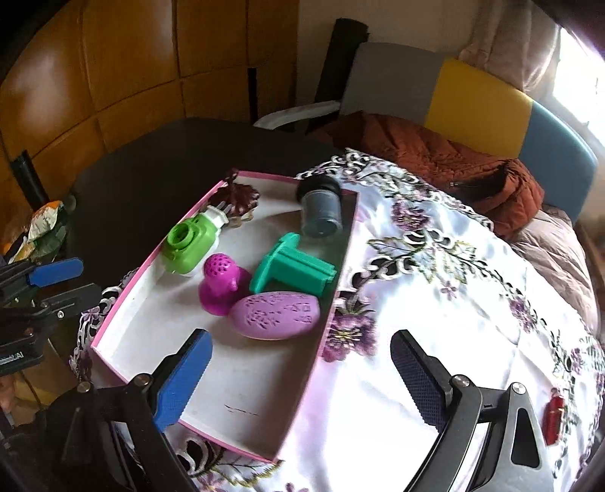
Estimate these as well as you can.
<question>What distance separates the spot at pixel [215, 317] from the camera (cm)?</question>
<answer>20.0</answer>
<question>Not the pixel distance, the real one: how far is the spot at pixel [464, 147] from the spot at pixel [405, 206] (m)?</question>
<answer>0.528</answer>
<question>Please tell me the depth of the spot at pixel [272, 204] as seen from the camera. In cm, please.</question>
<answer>30.3</answer>
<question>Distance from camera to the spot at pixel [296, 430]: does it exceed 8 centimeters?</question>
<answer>yes</answer>
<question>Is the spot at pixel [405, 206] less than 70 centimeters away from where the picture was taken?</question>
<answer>yes</answer>
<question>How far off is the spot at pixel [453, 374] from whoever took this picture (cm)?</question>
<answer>17.1</answer>
